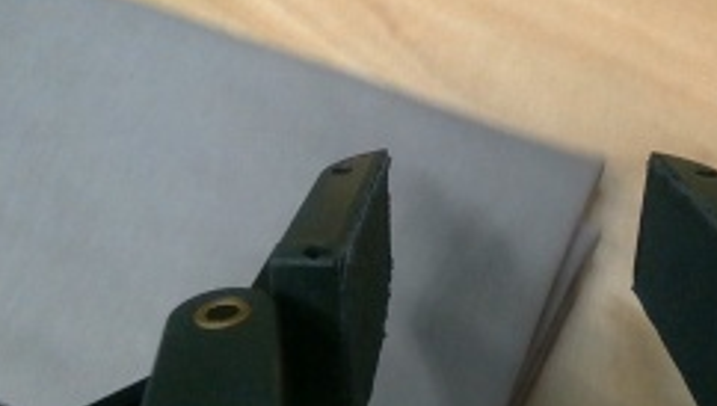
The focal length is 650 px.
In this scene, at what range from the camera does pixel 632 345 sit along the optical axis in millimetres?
116

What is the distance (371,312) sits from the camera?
3.31 inches

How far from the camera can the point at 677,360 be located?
0.08m

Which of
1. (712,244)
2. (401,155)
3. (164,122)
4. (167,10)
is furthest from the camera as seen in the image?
(167,10)

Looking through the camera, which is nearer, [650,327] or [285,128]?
[650,327]

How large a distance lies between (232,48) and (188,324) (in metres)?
0.11

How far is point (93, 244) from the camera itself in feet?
0.46

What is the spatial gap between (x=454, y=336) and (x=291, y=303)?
0.191 ft

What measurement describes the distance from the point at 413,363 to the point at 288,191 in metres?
0.04

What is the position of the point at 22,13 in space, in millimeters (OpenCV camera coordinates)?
(-91, -52, 189)

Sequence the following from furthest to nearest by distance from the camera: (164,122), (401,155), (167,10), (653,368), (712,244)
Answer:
1. (167,10)
2. (164,122)
3. (401,155)
4. (653,368)
5. (712,244)

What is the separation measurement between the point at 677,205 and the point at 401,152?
67mm

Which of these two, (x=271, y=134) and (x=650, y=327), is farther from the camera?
(x=271, y=134)

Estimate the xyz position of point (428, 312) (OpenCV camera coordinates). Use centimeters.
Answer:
(1.3, 2.1, 12.2)

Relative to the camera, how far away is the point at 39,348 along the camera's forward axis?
0.448 ft

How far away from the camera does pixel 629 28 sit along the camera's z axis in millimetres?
148

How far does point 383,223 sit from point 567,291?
0.162 feet

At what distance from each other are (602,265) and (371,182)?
6.0 cm

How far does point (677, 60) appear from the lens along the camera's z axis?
141 mm

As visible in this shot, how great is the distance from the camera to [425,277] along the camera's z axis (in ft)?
0.41

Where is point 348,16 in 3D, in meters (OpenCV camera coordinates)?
(-0.002, -0.049, 0.170)

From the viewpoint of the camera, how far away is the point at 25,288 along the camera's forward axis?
144 mm

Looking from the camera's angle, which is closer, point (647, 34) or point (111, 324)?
point (111, 324)
